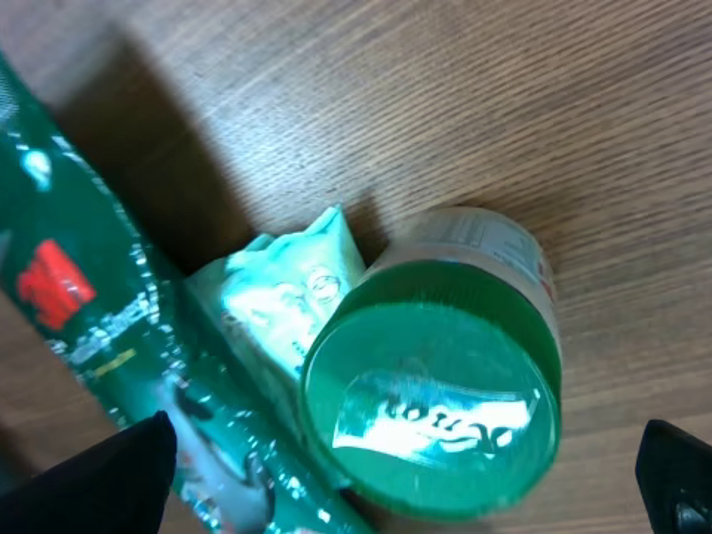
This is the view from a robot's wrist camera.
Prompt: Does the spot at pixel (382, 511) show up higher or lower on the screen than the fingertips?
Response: lower

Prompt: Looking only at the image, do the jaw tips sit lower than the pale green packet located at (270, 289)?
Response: yes

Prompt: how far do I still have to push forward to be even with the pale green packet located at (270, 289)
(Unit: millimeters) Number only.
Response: 92

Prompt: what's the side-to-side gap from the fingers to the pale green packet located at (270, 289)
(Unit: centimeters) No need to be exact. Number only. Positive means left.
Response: +5

